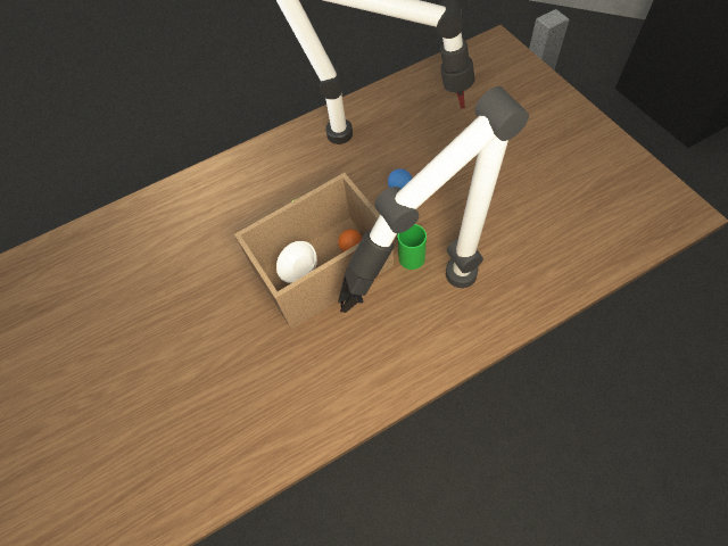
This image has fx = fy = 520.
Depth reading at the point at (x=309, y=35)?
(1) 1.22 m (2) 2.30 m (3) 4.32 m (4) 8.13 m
1
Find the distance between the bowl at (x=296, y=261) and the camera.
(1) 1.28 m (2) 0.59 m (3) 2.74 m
1
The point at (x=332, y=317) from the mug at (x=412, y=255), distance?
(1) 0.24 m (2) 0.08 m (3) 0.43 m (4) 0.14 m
1
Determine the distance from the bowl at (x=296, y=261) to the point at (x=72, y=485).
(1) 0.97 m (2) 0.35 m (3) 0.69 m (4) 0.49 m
3
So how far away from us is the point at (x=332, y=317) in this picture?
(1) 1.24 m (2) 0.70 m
1
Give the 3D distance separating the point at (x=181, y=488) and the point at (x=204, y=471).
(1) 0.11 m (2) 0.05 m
2
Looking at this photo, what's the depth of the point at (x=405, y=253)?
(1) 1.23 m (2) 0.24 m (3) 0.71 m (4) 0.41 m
1
